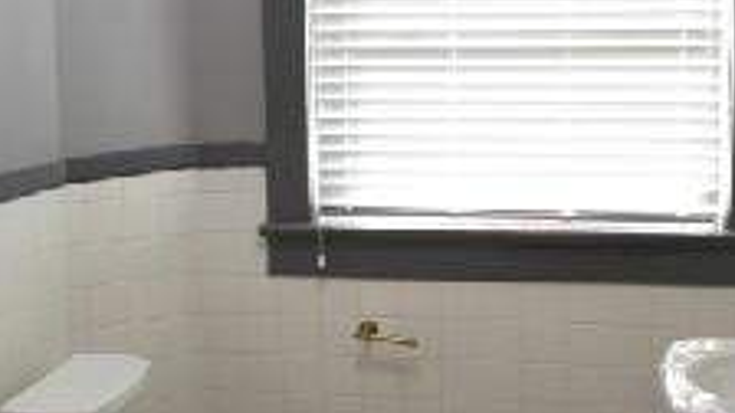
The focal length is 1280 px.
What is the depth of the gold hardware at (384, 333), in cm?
360.7
